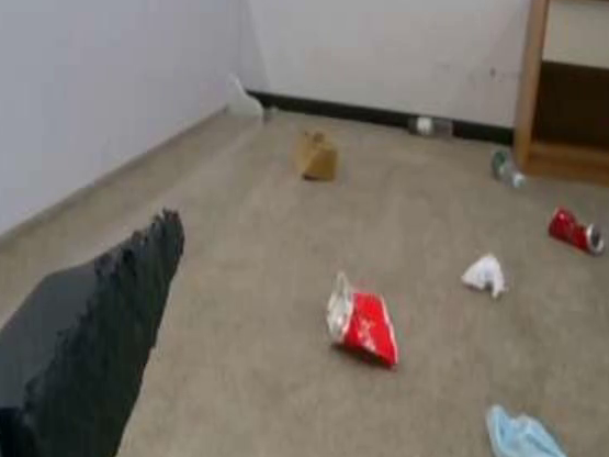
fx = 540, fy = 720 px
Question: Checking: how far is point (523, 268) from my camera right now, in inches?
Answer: 42.8in.

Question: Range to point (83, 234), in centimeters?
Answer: 113.6cm.

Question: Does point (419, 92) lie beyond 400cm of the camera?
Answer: Nope.

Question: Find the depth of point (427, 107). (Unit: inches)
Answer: 77.9in.

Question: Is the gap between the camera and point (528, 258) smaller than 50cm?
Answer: Nope.

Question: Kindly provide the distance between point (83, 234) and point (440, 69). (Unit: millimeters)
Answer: 1326mm.

